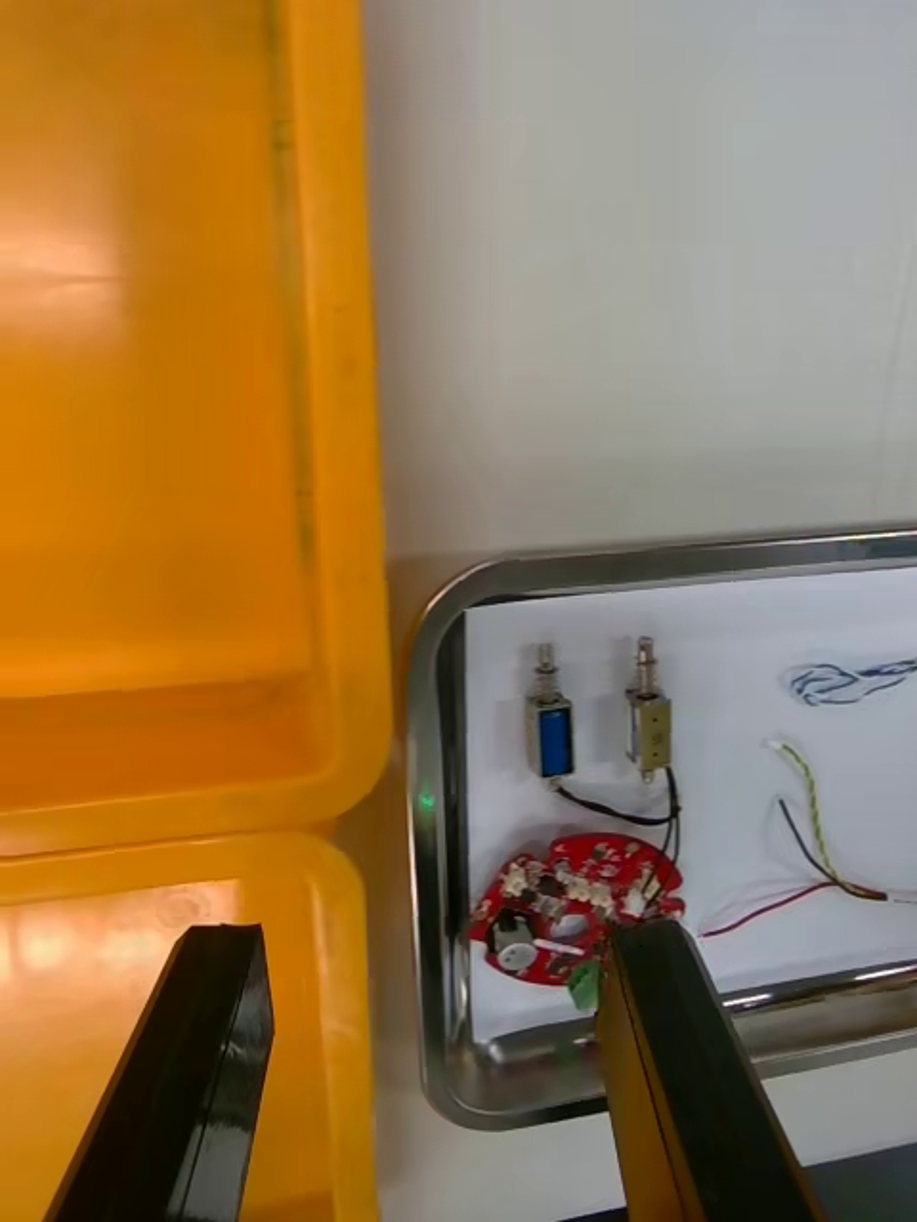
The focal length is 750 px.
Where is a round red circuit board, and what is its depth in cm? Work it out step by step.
Pixel: (533, 919)
Endpoints: (487, 950), (659, 850)
Size in the image = √((659 − 487)² + (950 − 850)²) = 199 px
Real size ≈ 8.2 cm
Distance = focal length × real size ÷ size in the image = 750 × 8.2 ÷ 199 = 30.9 cm
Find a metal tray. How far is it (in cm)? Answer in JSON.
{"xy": [558, 1072], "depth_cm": 33.4}
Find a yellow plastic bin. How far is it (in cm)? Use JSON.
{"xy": [191, 520], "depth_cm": 25.3}
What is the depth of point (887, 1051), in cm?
35.7
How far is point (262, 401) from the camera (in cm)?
24.6
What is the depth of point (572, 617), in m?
0.29
